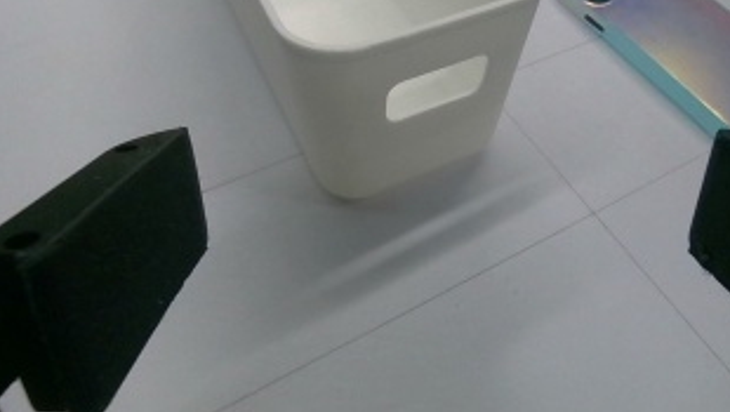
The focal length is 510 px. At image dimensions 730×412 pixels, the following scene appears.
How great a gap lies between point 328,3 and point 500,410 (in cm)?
24.2

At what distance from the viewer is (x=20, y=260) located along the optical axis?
5.8cm

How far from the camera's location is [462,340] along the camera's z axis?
196 millimetres

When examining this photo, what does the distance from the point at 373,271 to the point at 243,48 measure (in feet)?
0.512

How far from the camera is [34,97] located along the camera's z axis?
275mm

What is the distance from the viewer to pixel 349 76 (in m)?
0.158

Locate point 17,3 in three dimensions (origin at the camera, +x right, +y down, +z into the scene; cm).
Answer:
(-20.3, -12.0, 31.7)

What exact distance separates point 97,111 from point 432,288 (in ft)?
0.623

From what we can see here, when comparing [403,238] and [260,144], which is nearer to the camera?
[403,238]

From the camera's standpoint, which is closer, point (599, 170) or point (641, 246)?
point (641, 246)

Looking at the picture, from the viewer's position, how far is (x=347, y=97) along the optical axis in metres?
0.167

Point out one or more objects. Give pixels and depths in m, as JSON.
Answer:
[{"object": "case", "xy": [693, 38], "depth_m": 0.270}, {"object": "bin", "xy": [387, 38], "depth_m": 0.149}]

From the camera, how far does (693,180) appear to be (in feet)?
0.752

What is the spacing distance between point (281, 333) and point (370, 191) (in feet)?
0.226

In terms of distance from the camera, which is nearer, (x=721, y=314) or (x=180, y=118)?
(x=721, y=314)

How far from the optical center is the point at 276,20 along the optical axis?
156 millimetres

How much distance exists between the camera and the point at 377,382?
0.622 feet

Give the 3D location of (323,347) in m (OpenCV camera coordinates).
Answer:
(-0.015, 0.054, 0.198)
